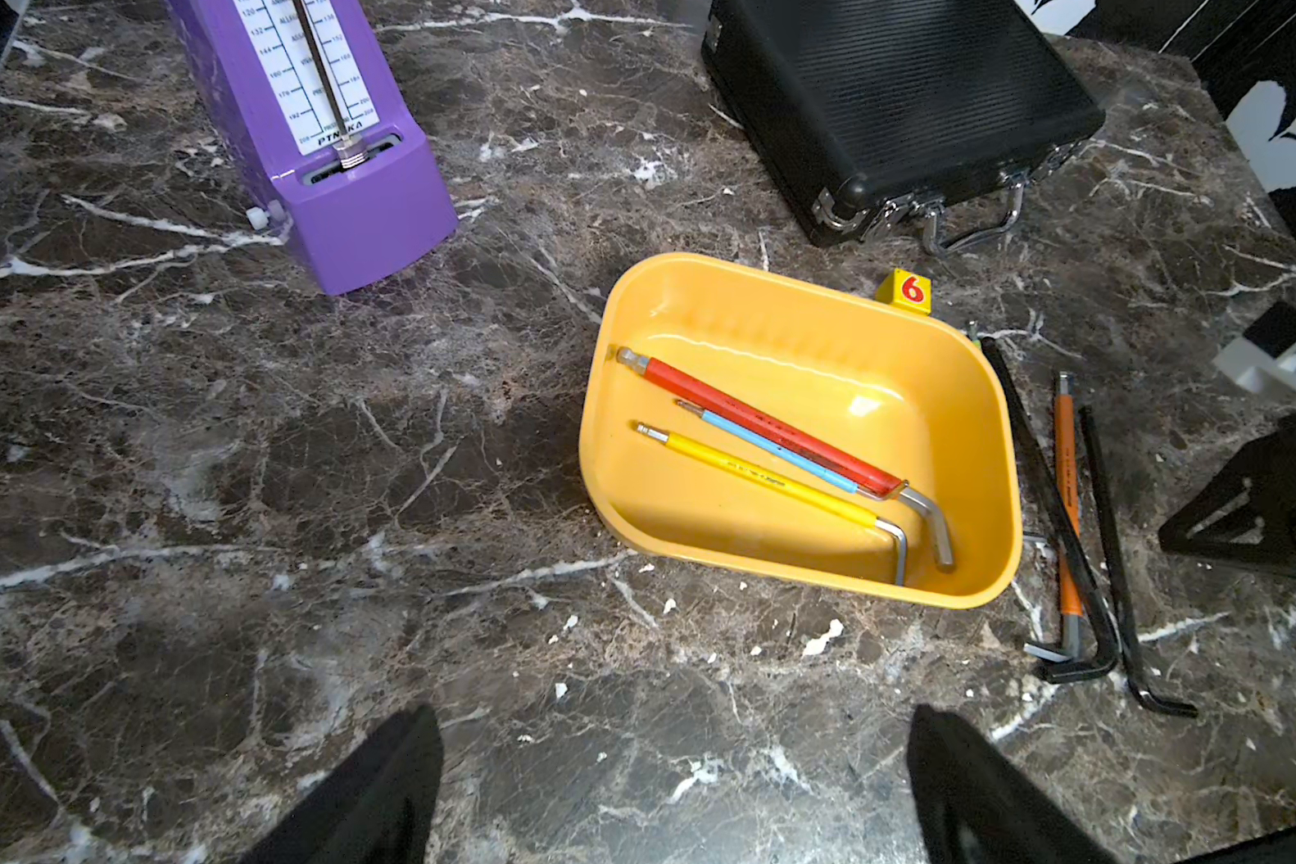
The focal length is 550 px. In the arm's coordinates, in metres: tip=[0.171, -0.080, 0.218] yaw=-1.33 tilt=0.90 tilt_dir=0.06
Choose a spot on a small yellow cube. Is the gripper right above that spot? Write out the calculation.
Small yellow cube: pixel (904, 289)
Spot straight below the gripper: (590, 701)
Offset right in the picture ≈ 0.198 m
Offset up in the picture ≈ 0.244 m
Picture right, in the arm's axes = (cos(yaw), sin(yaw)) = (cos(-1.33), sin(-1.33)) = (0.238, -0.971)
Picture up, in the arm's axes = (-sin(yaw), cos(yaw)) = (0.971, 0.238)
Move = offset right × picture right + offset up × picture up = 0.198 × (0.238, -0.971) + 0.244 × (0.971, 0.238) = (0.284, -0.134) m
New position = tip + move = (0.171, -0.080) + (0.284, -0.134) = (0.455, -0.214) m
Distance to move = √(0.284² + (-0.134)²) = 0.314 m
Lined up (within 0.02 m)? 0.314 ≥ 0.02, so no
